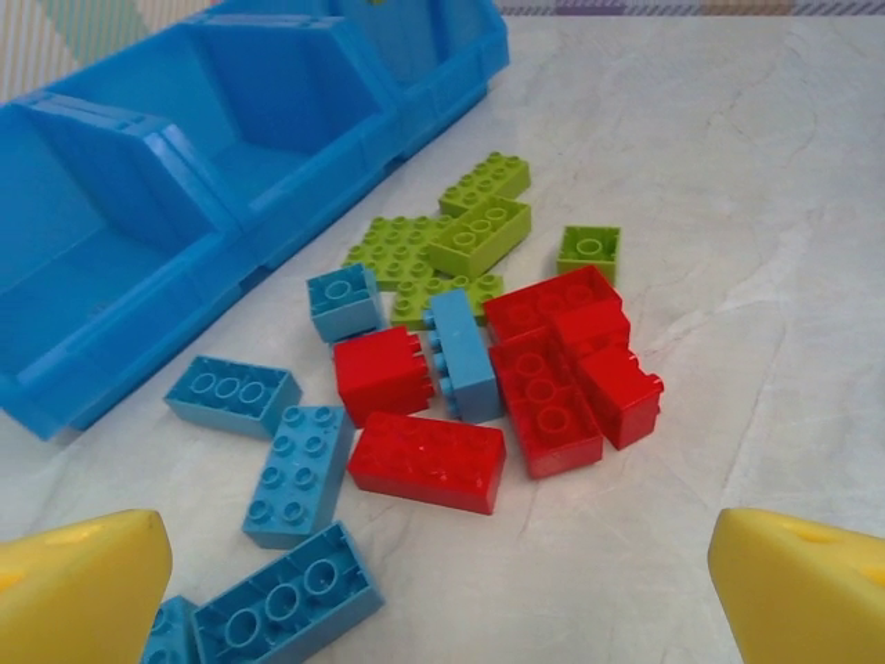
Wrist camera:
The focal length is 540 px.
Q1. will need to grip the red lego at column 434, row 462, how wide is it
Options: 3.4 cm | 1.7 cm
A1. 3.4 cm

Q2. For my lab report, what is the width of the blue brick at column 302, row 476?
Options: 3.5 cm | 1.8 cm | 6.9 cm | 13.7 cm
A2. 3.5 cm

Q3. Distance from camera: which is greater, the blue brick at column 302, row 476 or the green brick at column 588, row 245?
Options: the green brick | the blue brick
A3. the green brick

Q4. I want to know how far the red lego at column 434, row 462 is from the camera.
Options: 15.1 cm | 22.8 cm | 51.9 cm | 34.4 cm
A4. 22.8 cm

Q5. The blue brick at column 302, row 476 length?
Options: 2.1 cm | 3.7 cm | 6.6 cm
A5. 6.6 cm

